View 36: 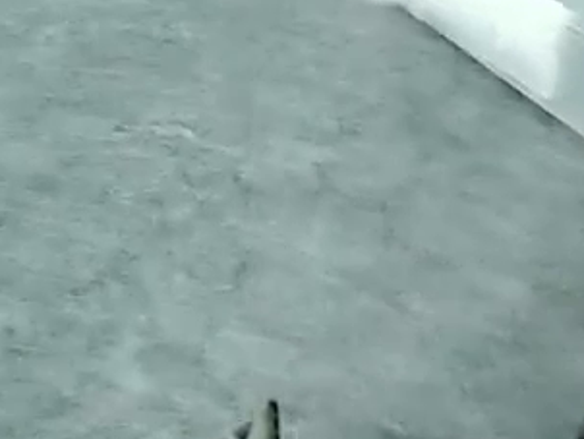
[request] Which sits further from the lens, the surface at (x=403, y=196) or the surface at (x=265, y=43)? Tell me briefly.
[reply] That's the surface at (x=265, y=43).
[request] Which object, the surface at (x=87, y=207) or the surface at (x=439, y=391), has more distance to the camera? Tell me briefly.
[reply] The surface at (x=87, y=207) sits farther back.
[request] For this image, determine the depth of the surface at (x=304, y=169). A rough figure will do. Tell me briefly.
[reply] About 23 centimeters.
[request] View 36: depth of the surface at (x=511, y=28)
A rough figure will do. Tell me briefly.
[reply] 24 centimeters, roughly.
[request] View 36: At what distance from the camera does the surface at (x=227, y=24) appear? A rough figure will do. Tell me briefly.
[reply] The depth is 27 centimeters.
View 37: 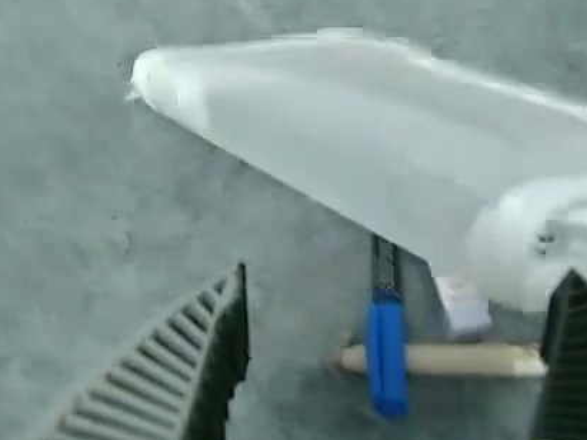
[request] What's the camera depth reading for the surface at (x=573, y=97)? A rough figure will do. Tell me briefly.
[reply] 29 centimeters, roughly.
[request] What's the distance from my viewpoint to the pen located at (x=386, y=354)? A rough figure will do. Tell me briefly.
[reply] 22 centimeters from the camera.
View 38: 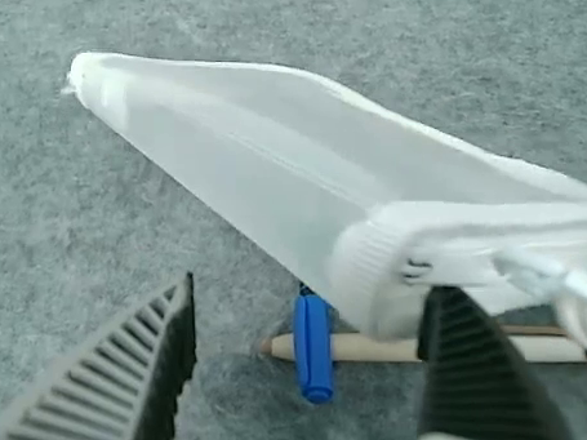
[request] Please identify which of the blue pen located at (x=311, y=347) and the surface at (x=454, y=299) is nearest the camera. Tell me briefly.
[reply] The surface at (x=454, y=299) is nearer.
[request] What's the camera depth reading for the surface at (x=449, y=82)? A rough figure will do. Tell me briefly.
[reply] Around 30 centimeters.
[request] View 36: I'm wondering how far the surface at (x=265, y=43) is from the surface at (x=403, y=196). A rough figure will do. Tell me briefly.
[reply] It's about 7 centimeters.
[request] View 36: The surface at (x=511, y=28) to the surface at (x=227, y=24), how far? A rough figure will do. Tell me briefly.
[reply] Approximately 8 centimeters.
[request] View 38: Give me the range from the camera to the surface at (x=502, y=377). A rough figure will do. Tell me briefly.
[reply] Maybe 9 centimeters.
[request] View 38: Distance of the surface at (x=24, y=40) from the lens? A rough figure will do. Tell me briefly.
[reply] The camera is 35 centimeters from the surface at (x=24, y=40).
